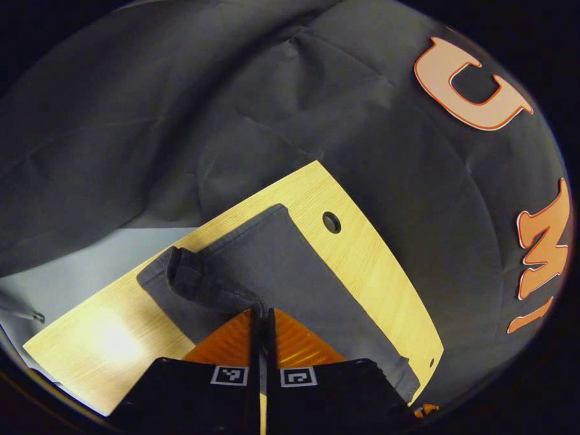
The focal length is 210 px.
1. Is point [166, 209] nearer to the point the photo was taken from than point [277, 282]? Return a boolean.
False
2. Is point [236, 208] nearer to the point the photo was taken from than point [213, 254]? Return a boolean.
False
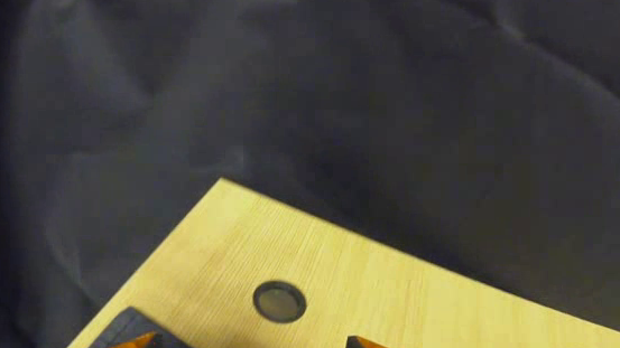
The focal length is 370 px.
3. Is point [0, 38] nearer to the point the photo was taken from than point [107, 344]? Return a boolean.
False
4. Is point [502, 244] nearer to the point the photo was taken from than point [507, 127]? Return a boolean.
False
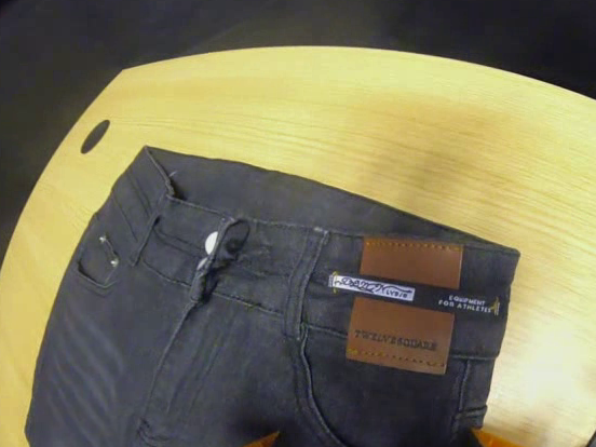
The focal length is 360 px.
5. Is point [146, 360] nearer to the point the photo was taken from than point [454, 417]? Return a boolean.
False
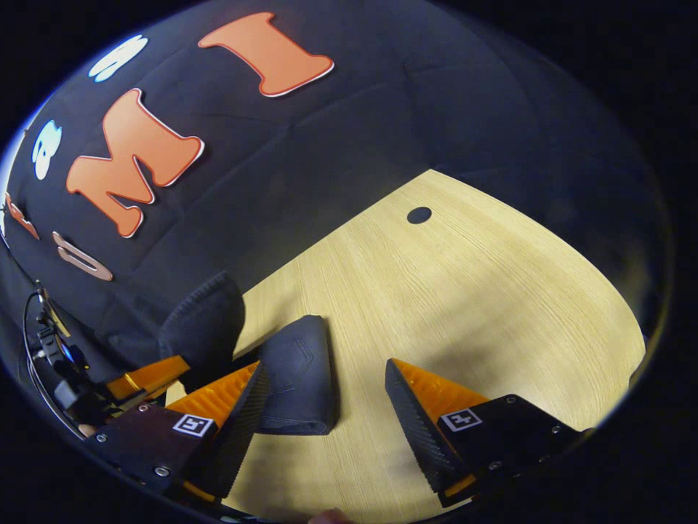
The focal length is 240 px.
6. Is point [504, 218] nearer to the point the photo was taken from than point [147, 343]? Return a boolean.
True
